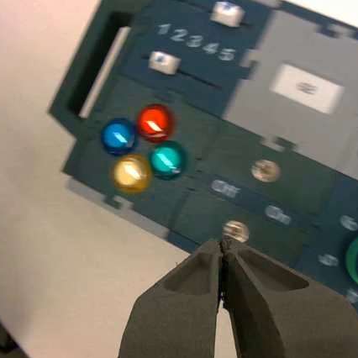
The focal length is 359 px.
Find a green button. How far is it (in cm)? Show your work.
Location: (167, 159)
Edge pixels: (162, 143), (173, 176)
Size in pixels = sqrt((173 - 162)**2 + (176 - 143)**2) = 35 px
Actual size ~ 2.8 cm
Distance = focal length * actual size / size in pixels = 359 * 2.8 / 35 = 28.7 cm
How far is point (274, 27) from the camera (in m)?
0.289
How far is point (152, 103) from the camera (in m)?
0.303
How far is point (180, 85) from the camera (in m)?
0.300
